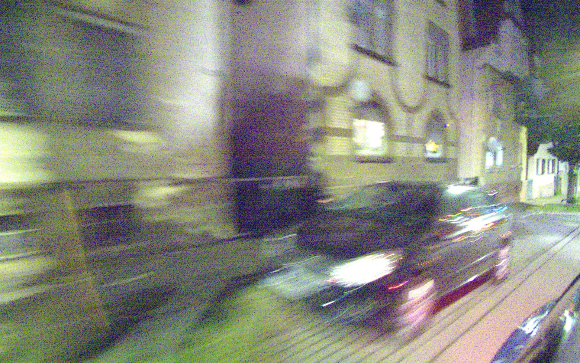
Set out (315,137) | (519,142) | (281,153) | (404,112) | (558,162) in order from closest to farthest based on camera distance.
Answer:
1. (315,137)
2. (281,153)
3. (404,112)
4. (519,142)
5. (558,162)

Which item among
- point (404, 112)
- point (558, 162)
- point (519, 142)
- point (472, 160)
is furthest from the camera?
point (558, 162)

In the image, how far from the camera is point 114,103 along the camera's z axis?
4822 mm

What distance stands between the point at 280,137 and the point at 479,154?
12154 mm

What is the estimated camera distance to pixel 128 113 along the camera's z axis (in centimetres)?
497

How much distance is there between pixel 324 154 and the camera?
25.5ft

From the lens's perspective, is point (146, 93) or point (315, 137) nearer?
point (146, 93)

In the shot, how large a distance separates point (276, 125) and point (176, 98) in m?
4.20

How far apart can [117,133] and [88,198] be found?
1037 mm

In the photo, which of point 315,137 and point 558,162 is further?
point 558,162

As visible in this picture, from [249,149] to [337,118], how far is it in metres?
3.57

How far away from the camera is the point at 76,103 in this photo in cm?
450

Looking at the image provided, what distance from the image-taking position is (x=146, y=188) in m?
4.89

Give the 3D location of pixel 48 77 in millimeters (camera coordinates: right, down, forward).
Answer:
(-3257, -1327, 4113)

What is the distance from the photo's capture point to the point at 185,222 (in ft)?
17.5

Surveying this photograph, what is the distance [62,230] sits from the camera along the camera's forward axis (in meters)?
4.21

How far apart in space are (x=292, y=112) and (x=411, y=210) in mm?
4933

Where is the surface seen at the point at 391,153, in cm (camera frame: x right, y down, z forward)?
(346, -76, 986)

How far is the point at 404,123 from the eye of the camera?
33.7ft

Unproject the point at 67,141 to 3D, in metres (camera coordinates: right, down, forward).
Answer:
(-3.13, -0.50, 4.30)

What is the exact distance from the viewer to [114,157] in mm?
4673

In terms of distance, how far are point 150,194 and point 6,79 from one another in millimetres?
2329
